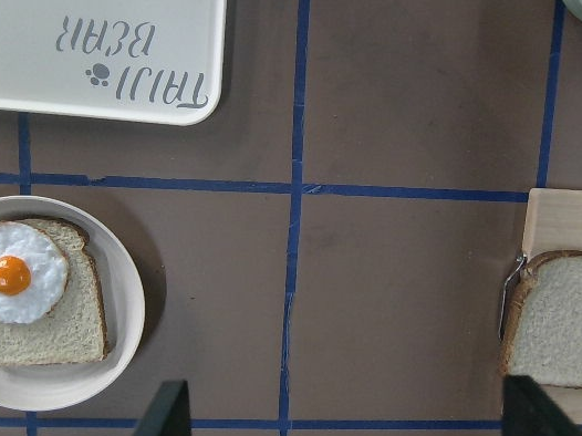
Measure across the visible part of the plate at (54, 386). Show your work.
Real span ≈ 19.8 cm
Edge pixels: (46, 198), (46, 409)
Span in pixels = 409 − 198 = 211 px
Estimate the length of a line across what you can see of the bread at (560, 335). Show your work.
Real span ≈ 13.2 cm
Edge pixels: (551, 384), (576, 251)
Span in pixels = √((576 − 551)² + (384 − 251)²) = 135 px
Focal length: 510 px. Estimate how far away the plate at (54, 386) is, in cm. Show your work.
Distance = focal length × real span / span in pixels = 510 × 19.8 / 211 = 47.9 cm
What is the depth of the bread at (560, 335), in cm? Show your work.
Distance = focal length × real span / span in pixels = 510 × 13.2 / 135 = 49.9 cm
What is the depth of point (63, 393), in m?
0.475
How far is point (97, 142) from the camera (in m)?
0.459
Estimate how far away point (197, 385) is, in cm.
50.0
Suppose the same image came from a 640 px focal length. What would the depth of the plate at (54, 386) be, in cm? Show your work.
Distance = focal length × real span / span in pixels = 640 × 19.8 / 211 = 60.1 cm
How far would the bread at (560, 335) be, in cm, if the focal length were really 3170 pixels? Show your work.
Distance = focal length × real span / span in pixels = 3170 × 13.2 / 135 = 310.0 cm
